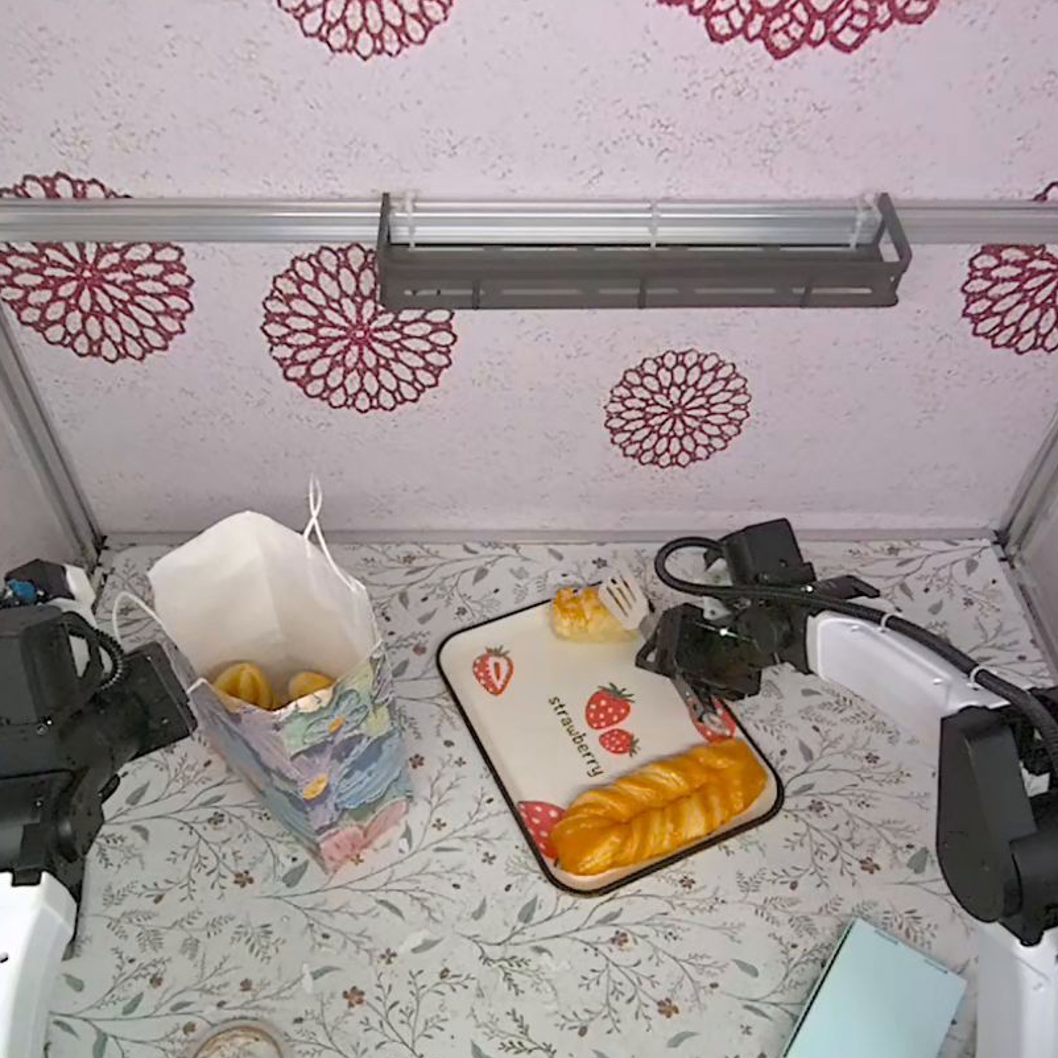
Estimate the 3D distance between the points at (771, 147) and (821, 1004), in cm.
77.4
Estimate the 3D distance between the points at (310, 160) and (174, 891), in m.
0.705
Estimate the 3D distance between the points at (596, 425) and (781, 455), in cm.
23.6
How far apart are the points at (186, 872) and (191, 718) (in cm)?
34.9
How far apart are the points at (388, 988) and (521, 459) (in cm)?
62.6
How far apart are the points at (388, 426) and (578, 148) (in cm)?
38.6
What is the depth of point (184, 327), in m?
1.055
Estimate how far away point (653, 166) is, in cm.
92.2
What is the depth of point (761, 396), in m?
1.138
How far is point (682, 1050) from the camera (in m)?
0.852
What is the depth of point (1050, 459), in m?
1.172
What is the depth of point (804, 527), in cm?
128.7
